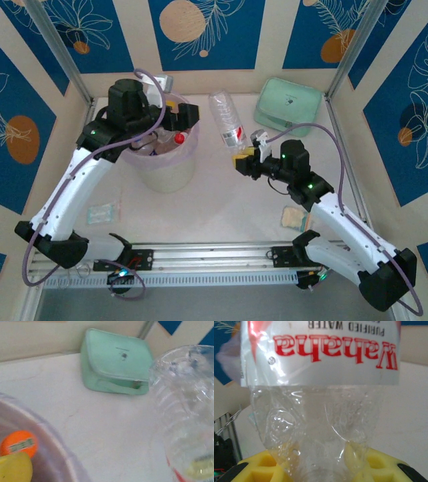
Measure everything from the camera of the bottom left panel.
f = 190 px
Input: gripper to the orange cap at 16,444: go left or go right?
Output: left
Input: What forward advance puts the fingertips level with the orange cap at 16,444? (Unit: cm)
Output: about 6.5 cm
